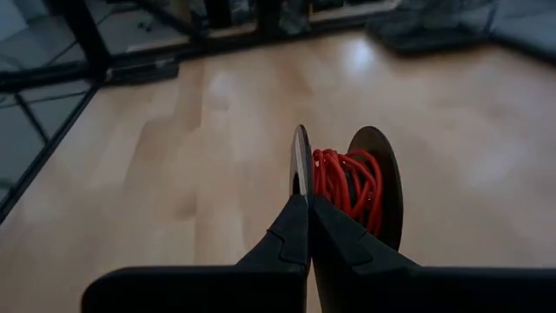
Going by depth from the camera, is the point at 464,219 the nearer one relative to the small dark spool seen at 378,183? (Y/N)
N.
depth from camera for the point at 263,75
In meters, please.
0.500 m.
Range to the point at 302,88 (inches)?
17.6 in.
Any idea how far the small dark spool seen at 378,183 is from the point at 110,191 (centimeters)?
29.3 cm.
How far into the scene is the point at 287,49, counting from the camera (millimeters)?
583 mm.
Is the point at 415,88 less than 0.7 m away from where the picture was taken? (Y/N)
Y.
